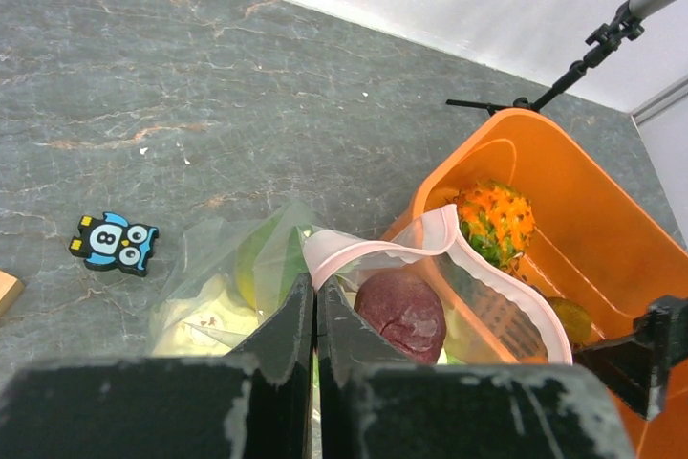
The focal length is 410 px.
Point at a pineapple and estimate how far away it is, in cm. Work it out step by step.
Pixel: (496, 220)
Edge pixels: (456, 196), (527, 243)
Size in pixels = sqrt((527 - 456)^2 + (243 - 196)^2) = 85 px
Real size ≈ 9.0 cm
Depth = focal length * real size / size in pixels = 410 * 9.0 / 85 = 43.4 cm
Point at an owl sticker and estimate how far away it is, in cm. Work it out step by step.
Pixel: (114, 243)
Edge pixels: (80, 234), (150, 256)
Size in pixels = sqrt((150 - 80)^2 + (256 - 234)^2) = 73 px
Real size ≈ 6.5 cm
Depth = focal length * real size / size in pixels = 410 * 6.5 / 73 = 36.5 cm
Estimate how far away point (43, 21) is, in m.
0.47
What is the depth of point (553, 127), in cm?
44.3
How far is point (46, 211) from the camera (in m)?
0.39
